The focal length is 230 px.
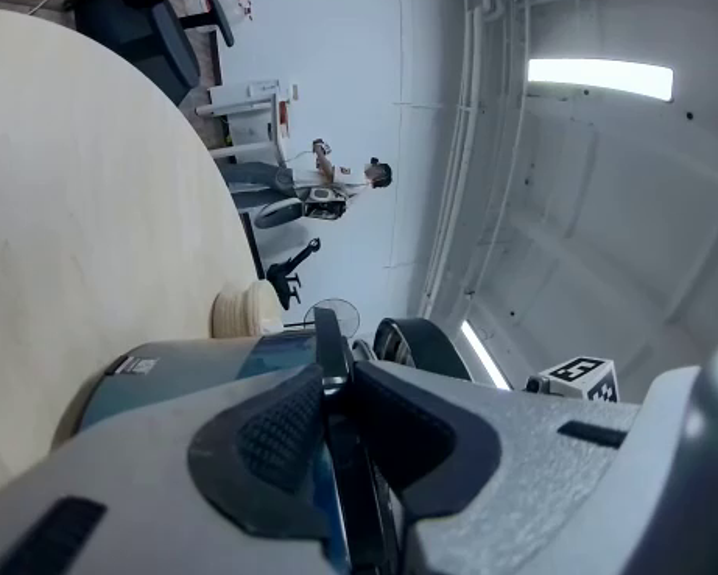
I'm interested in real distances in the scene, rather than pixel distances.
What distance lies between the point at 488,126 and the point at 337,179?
240.7 cm

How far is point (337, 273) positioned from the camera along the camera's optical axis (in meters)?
3.817

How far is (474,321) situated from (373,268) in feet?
6.913

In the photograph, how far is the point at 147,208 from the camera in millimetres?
195

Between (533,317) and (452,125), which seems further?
(533,317)

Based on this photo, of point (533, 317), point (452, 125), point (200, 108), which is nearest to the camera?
point (200, 108)

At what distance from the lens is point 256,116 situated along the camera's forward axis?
206.0 cm

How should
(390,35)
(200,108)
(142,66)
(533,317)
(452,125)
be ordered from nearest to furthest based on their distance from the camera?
(142,66), (200,108), (390,35), (452,125), (533,317)

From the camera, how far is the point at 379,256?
12.528ft

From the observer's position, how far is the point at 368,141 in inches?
101.03

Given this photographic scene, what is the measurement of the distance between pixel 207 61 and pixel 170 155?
268.1cm

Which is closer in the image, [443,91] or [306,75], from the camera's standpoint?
[306,75]

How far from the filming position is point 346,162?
8.816ft

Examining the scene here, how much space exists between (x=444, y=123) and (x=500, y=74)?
39.06 inches

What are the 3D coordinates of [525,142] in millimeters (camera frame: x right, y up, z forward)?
(2315, 1834, 2474)

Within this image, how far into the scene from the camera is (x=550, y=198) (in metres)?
2.440

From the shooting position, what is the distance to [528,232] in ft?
9.324

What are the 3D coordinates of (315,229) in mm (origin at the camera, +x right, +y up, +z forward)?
(-614, 812, 3206)

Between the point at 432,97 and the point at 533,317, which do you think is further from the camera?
the point at 533,317

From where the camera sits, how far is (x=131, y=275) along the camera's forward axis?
17.4 cm

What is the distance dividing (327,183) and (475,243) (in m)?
2.587

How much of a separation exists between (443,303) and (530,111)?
349.0 centimetres

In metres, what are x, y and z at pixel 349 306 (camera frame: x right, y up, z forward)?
(-0.131, -0.270, 3.379)
